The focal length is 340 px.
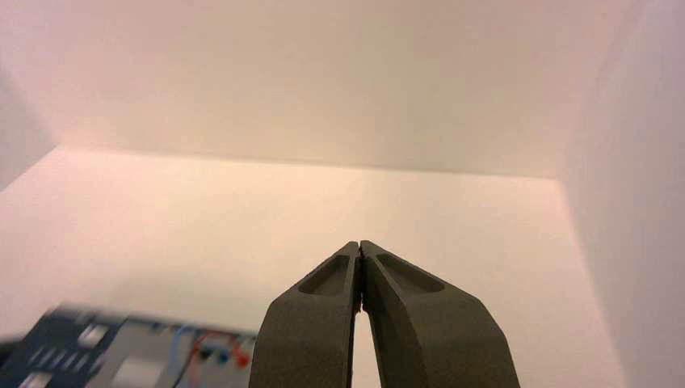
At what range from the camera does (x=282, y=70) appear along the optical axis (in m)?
0.50

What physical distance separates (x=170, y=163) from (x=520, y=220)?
2.085 feet

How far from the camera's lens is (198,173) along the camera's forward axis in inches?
25.51

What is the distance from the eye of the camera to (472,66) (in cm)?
46.1

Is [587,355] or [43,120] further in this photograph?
[43,120]

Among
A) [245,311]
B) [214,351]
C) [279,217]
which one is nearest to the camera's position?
[214,351]

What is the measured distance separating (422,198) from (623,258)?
0.27 m

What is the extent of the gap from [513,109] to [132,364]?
1.895 feet

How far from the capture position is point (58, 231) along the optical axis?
1.865ft

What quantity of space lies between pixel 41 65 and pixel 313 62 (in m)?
0.47

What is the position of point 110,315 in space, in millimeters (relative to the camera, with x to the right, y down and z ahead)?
(-273, 144, 404)

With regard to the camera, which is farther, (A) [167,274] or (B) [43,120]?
(B) [43,120]

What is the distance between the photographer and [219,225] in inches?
21.70

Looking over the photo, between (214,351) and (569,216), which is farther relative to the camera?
(569,216)

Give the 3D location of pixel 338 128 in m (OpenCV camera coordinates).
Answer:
(-0.002, -0.109, 0.561)

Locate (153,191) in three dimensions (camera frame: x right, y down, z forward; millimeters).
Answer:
(-338, -6, 621)

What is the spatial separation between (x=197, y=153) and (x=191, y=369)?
0.42 meters

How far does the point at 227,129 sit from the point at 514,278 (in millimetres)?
507

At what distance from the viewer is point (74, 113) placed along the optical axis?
63.4 cm

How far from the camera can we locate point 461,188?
0.57 metres

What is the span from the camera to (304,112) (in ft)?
1.80

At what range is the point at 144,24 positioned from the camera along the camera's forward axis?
1.598ft

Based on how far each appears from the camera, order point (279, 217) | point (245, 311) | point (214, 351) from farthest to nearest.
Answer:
point (279, 217), point (245, 311), point (214, 351)
